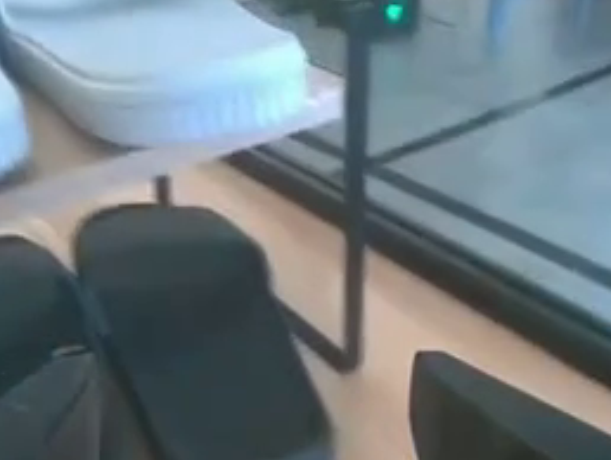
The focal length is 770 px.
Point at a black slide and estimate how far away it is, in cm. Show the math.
Position in the image: (207, 363)
Edges: (127, 389), (285, 327)
Size in pixels = √((285 − 127)² + (389 − 327)²) = 170 px
Real size ≈ 7.9 cm
Depth = focal length × real size / size in pixels = 770 × 7.9 / 170 = 35.8 cm
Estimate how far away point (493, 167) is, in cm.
231.1
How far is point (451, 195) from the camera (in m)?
2.20
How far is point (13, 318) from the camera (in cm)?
38.5
